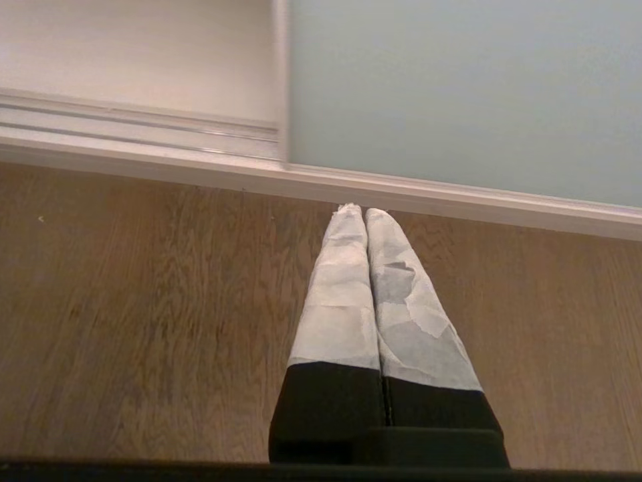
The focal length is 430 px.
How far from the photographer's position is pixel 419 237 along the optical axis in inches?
30.65

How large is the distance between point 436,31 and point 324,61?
0.15 metres

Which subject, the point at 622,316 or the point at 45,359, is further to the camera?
the point at 622,316

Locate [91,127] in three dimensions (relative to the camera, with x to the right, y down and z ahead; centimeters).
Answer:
(-39.6, -19.6, 74.4)

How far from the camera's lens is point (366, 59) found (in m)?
0.55

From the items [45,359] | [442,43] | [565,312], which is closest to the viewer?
[442,43]

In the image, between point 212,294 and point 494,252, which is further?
point 494,252

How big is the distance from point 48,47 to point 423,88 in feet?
2.32

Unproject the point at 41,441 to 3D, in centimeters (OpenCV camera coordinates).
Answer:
(-38.9, 27.9, 59.6)

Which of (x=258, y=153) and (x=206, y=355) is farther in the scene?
(x=258, y=153)

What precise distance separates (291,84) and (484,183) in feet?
1.17

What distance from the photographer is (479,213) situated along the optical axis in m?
0.78

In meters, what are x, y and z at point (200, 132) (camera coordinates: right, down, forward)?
(-0.210, -0.190, 0.757)

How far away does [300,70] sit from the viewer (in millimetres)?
576

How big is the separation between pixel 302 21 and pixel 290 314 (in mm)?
413

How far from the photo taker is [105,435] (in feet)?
1.99

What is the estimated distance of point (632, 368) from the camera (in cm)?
70.6

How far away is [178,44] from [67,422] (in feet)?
2.23

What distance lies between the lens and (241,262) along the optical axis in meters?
0.73

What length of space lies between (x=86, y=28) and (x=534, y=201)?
2.922 ft

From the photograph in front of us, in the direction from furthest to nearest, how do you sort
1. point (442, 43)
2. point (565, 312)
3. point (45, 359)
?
point (565, 312) > point (45, 359) > point (442, 43)

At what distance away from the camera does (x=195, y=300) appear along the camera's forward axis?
69.8 centimetres

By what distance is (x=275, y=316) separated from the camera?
69.7cm
